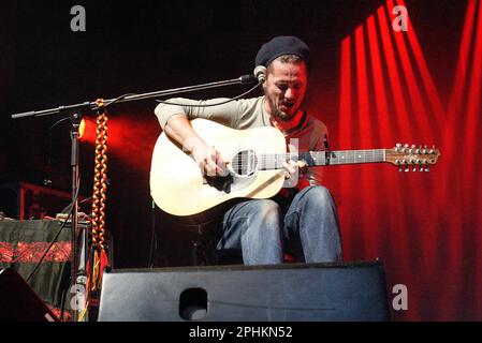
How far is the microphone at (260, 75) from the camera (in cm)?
233.4
